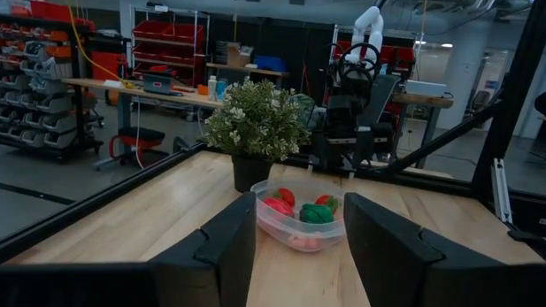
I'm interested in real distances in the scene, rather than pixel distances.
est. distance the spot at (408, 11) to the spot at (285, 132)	16.5 feet
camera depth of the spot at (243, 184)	1.9 feet
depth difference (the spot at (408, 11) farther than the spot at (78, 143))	5.5 feet
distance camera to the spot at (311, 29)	14.6 feet
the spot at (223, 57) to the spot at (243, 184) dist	14.6 feet
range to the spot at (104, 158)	9.5 feet
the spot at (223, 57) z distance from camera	15.3 feet
